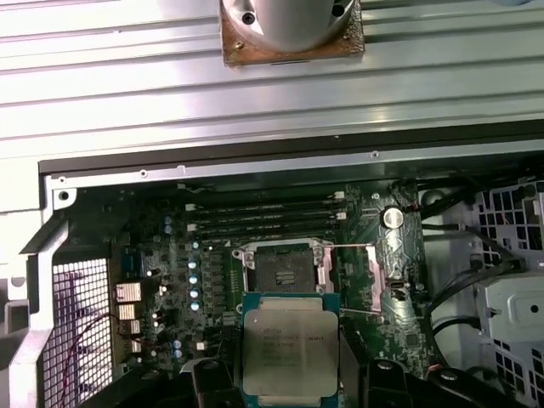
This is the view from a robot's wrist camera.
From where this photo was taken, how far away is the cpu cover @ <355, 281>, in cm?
34.0
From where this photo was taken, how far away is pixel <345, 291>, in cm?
33.9
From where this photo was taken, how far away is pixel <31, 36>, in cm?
38.3
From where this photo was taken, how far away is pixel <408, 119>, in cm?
36.7
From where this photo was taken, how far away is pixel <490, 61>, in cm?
37.1
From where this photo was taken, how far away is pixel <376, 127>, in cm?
36.8
